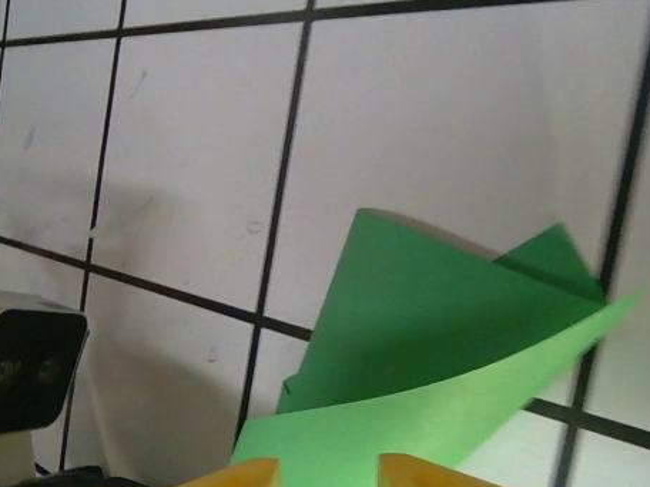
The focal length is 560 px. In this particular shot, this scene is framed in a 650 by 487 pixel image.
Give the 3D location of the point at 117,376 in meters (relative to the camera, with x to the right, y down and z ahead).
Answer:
(-0.085, 0.055, 0.226)

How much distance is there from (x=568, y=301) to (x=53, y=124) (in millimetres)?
237

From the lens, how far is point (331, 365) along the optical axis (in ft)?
0.56

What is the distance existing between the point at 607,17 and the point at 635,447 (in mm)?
99

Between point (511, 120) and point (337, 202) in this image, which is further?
point (337, 202)

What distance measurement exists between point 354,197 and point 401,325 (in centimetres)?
4.1

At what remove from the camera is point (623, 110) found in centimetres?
13.1

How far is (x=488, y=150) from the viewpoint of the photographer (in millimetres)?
148

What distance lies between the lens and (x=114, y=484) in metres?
0.19

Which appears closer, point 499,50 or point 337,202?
point 499,50

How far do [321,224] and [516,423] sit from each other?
8.0 cm

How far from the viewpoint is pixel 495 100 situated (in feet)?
0.49

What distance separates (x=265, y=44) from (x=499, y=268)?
109mm

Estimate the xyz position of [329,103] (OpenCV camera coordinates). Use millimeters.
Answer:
(1, -43, 177)

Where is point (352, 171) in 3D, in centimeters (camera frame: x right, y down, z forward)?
(0.8, -2.1, 17.1)

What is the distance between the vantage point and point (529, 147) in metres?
0.14

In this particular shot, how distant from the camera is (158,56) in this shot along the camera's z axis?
22.5 cm

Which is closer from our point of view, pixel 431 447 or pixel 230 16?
pixel 431 447

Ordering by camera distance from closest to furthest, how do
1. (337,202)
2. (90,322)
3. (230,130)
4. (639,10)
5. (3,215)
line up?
(639,10) → (337,202) → (230,130) → (90,322) → (3,215)

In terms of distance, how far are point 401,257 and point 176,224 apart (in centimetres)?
9.5

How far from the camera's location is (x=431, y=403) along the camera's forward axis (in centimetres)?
13.6

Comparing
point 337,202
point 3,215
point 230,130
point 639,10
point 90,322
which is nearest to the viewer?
point 639,10

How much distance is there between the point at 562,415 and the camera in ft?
0.44
